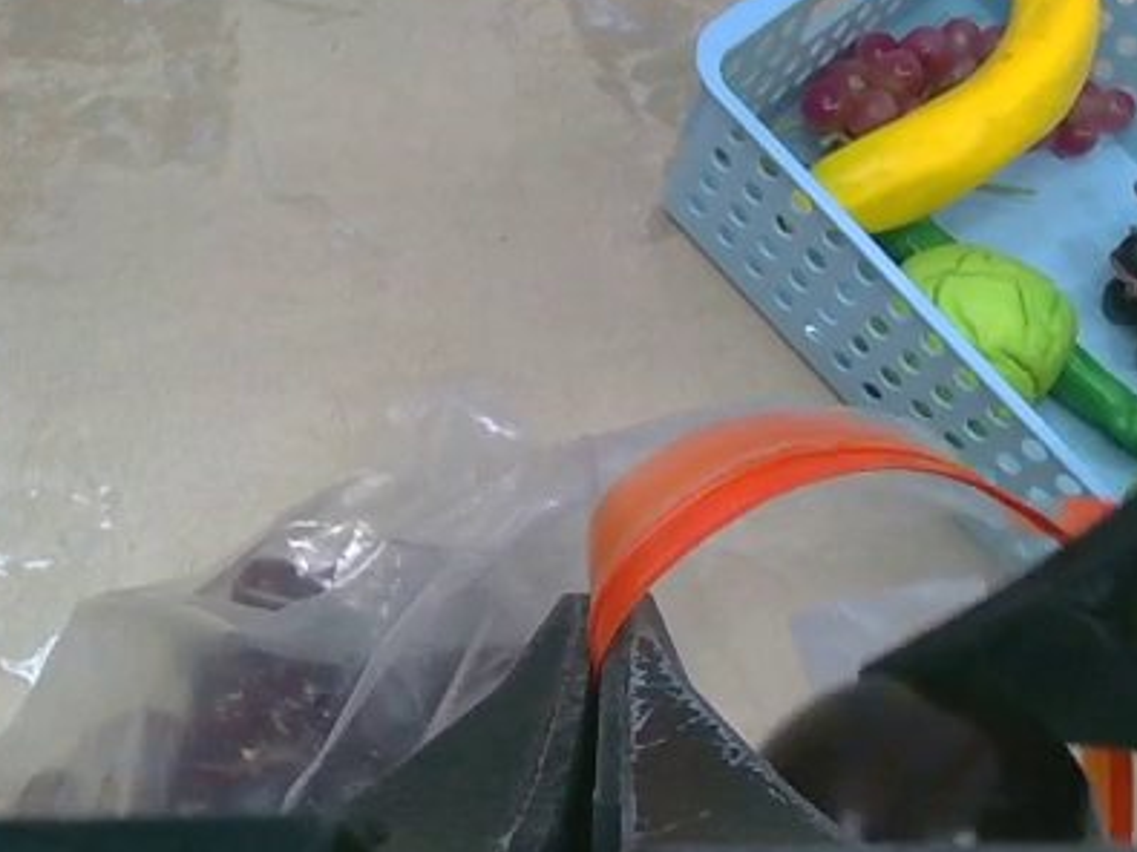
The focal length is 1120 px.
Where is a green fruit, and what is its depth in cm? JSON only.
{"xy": [1000, 312], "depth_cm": 35.8}
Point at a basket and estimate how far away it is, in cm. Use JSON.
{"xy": [810, 220], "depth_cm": 33.9}
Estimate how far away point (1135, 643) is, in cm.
17.4
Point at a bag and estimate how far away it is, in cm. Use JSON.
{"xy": [283, 649], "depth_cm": 32.8}
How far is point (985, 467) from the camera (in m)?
0.36
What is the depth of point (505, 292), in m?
0.39
